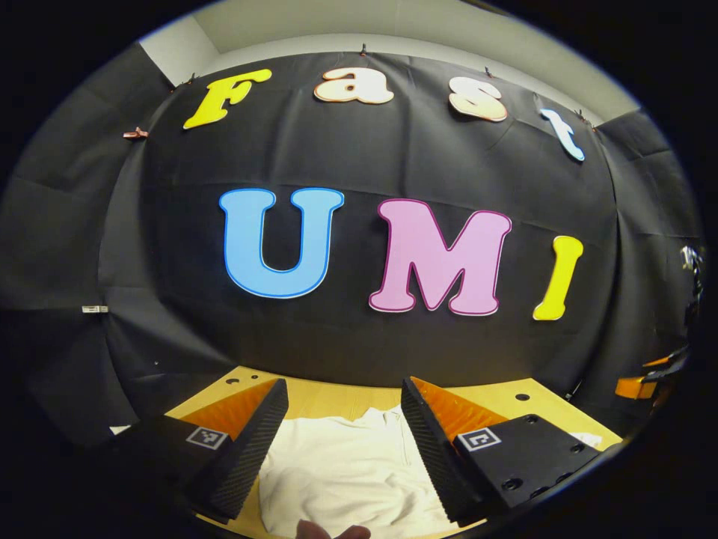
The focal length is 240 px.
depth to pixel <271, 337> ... 655 mm.
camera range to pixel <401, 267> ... 574 mm.
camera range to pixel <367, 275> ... 586 mm.
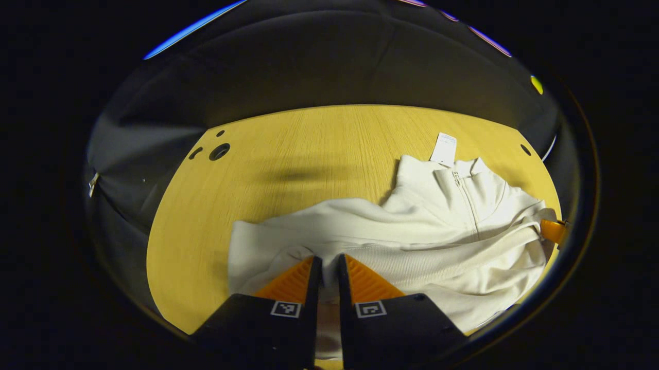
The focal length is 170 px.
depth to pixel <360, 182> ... 208 mm.
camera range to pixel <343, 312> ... 63 mm.
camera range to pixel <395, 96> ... 300 mm.
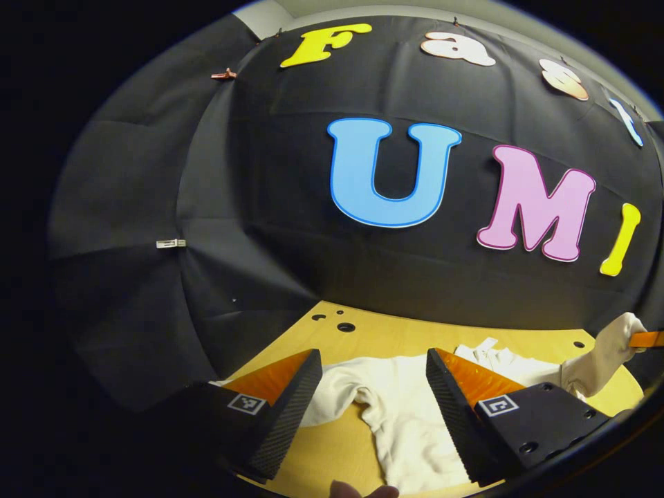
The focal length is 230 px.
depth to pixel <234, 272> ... 713 mm.
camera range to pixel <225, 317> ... 706 mm.
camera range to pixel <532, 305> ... 465 mm.
